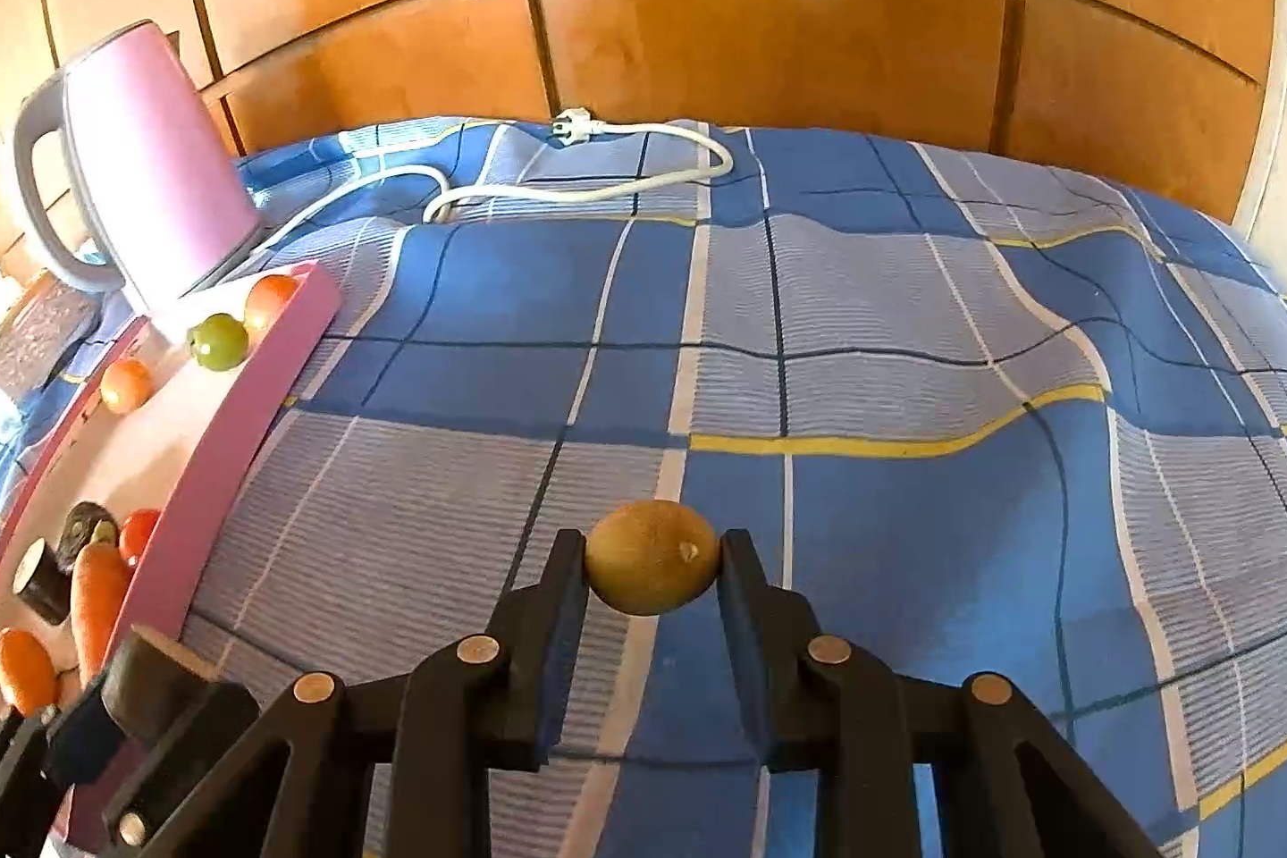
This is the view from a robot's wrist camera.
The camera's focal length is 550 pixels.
Which side of the yellow-brown round fruit at 651,554 is the blue checked cloth at 1013,413 on in the image, left or right?
A: left B: right
B: right
The blue checked cloth at 1013,413 is staying where it is; to get the yellow-brown round fruit at 651,554 there, must it go farther from the camera or closer to it?
A: farther B: closer
A: farther
Is the yellow-brown round fruit at 651,554 narrow enough to fit between gripper fingers that open to 4 cm?
A: No B: Yes
B: Yes
Up or down in the image: which way must the blue checked cloth at 1013,413 move to reach the yellow-brown round fruit at 651,554?
A: down B: up
A: down
